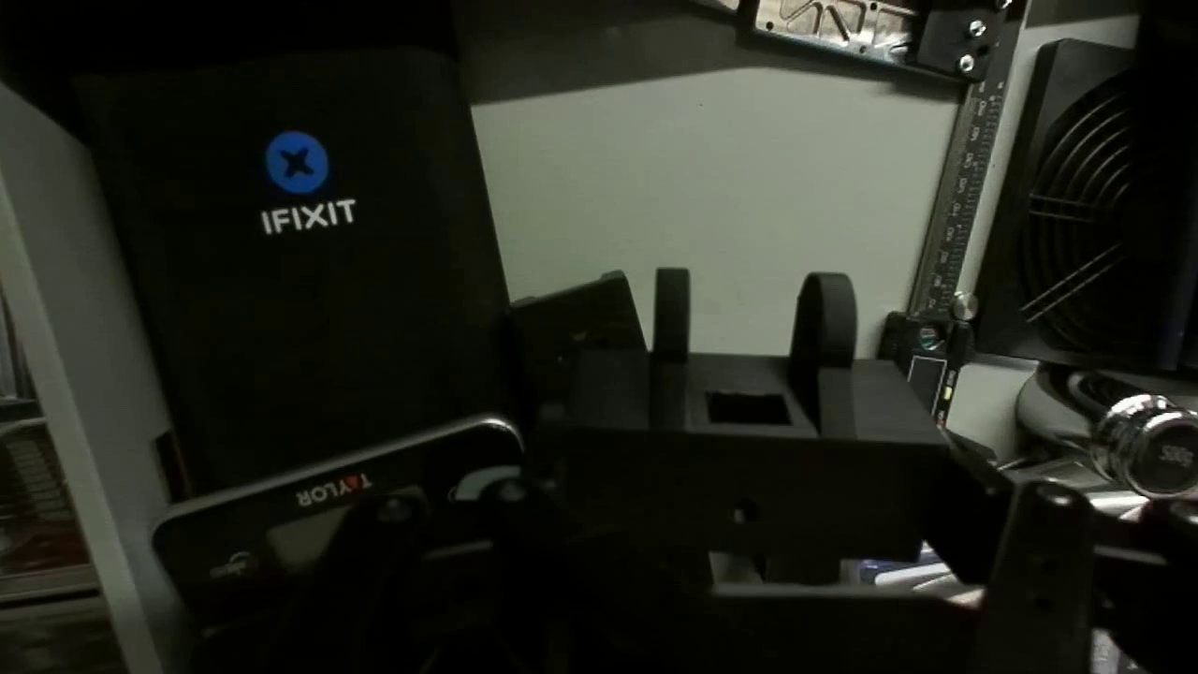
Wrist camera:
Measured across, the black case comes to 13.3cm.
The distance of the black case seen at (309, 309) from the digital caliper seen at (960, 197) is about 26.4cm.
